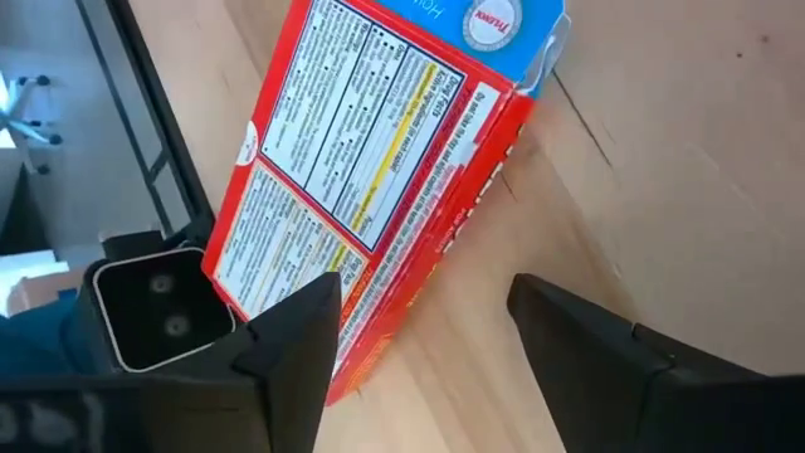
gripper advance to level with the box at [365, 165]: 2.6 centimetres
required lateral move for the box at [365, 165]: left
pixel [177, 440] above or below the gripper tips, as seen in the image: below
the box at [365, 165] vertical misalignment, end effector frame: up: 3.0 centimetres
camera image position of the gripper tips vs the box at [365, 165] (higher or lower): lower
